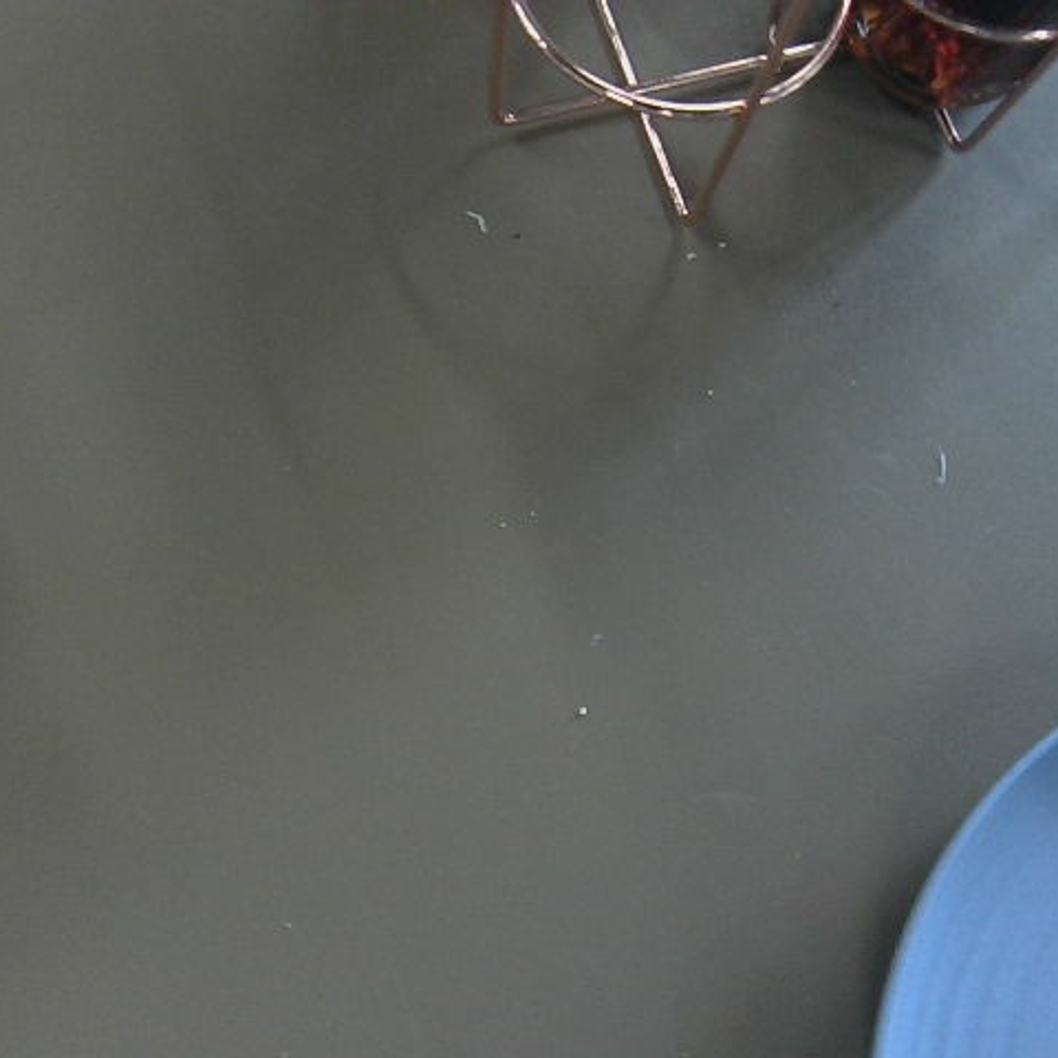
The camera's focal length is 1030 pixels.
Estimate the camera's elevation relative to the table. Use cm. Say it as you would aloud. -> twenty-six centimetres
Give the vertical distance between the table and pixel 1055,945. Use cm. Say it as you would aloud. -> zero centimetres
